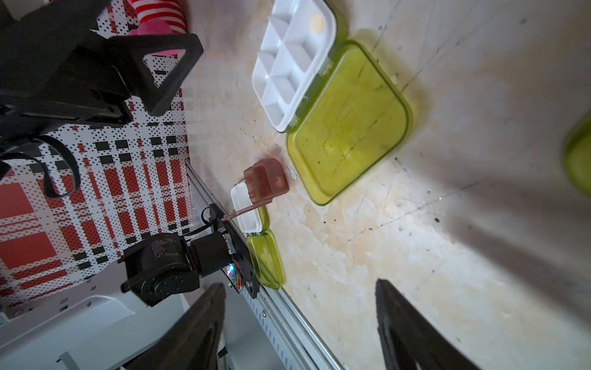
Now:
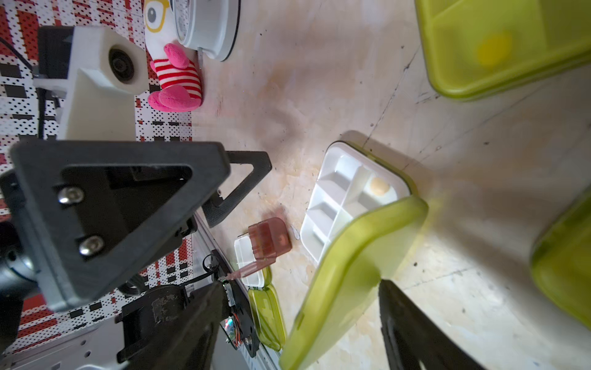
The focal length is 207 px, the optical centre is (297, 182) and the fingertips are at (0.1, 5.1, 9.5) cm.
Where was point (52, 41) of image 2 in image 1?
out of view
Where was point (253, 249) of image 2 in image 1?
[250, 194]
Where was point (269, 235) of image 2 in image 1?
[265, 177]
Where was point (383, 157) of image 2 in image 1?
[390, 70]
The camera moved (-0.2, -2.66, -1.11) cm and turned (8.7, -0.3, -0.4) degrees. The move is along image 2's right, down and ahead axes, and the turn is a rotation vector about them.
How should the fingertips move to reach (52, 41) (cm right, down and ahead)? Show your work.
Same point in image 1: out of view, so can't triangulate
Depth by eye ≈ 11.9 cm
Right of the camera ≈ -14.1 cm
Down from the camera ≈ -7.5 cm
From the fingertips = (right, down, depth) − fingertips = (-14.1, -7.5, 11.9) − (0.1, 5.1, 9.5) = (-14.2, -12.6, 2.4) cm
Between the fingers? no
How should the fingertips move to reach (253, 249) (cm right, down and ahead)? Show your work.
Same point in image 1: (250, 194)
Lens distortion: small, but non-square pixels can throw off triangulation
Depth by eye ≈ 25.2 cm
Right of the camera ≈ -5.3 cm
Down from the camera ≈ 7.6 cm
From the fingertips = (right, down, depth) − fingertips = (-5.3, 7.6, 25.2) − (0.1, 5.1, 9.5) = (-5.4, 2.5, 15.7) cm
Between the fingers? no
